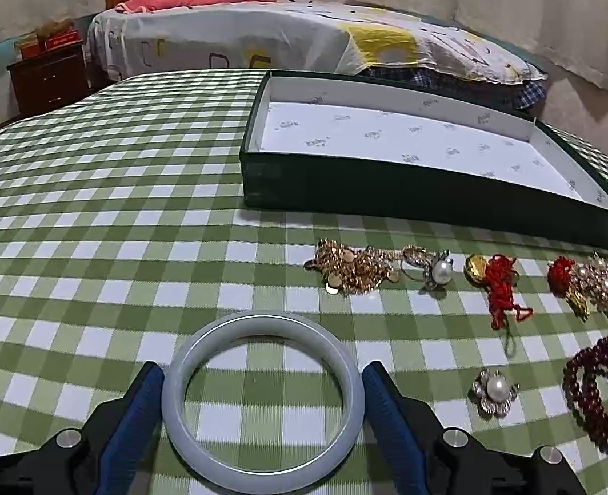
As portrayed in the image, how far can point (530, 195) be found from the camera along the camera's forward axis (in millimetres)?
192

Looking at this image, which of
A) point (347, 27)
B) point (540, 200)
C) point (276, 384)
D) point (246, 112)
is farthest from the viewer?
point (347, 27)

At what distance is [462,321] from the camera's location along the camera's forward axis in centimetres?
15.2

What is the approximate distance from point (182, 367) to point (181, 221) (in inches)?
3.85

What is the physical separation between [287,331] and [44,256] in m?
0.145

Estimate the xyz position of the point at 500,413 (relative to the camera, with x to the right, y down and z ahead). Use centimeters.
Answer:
(8.3, 6.4, 11.6)

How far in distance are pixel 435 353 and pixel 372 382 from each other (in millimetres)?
44

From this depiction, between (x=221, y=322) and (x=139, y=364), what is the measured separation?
37mm

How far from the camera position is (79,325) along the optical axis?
0.130m

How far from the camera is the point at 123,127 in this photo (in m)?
0.300

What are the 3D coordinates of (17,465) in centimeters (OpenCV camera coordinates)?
(-6.5, 4.9, 4.9)

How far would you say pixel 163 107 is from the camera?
338 millimetres

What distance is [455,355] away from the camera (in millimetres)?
138

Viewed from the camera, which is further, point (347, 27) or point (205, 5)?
point (205, 5)

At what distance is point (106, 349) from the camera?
123 mm

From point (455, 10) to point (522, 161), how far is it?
1.820m

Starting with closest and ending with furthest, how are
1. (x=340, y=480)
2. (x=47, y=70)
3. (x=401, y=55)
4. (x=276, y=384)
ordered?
(x=340, y=480) → (x=276, y=384) → (x=401, y=55) → (x=47, y=70)

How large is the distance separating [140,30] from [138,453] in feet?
5.190

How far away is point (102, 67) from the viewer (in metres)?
1.653

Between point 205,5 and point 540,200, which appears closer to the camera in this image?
point 540,200

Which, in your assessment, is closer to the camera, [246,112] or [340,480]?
[340,480]

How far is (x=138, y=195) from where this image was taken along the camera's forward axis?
0.208 metres

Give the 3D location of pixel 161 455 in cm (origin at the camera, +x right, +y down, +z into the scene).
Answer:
(-4.6, 6.8, 9.5)
